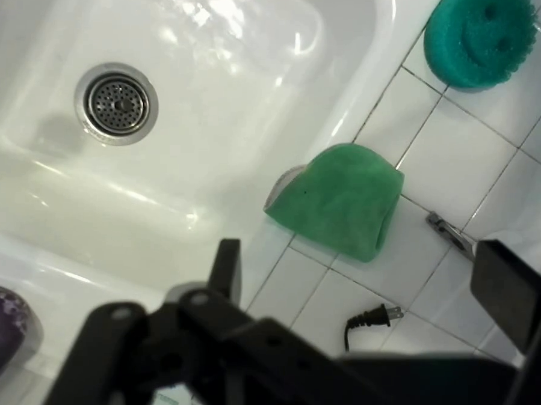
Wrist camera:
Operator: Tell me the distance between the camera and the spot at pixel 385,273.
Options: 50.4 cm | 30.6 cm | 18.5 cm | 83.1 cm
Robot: 50.4 cm
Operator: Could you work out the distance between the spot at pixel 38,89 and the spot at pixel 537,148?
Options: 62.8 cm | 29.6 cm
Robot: 62.8 cm
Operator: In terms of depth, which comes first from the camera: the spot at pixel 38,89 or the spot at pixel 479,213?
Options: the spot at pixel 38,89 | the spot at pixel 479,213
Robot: the spot at pixel 479,213
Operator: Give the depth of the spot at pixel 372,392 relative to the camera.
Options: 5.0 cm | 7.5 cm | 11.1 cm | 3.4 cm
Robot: 7.5 cm
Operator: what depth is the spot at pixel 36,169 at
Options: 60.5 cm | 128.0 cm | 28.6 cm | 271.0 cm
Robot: 60.5 cm
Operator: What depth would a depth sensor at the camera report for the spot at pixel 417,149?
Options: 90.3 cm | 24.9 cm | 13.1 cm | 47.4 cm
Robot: 47.4 cm
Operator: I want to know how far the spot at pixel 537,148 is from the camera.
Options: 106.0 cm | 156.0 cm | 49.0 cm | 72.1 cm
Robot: 49.0 cm
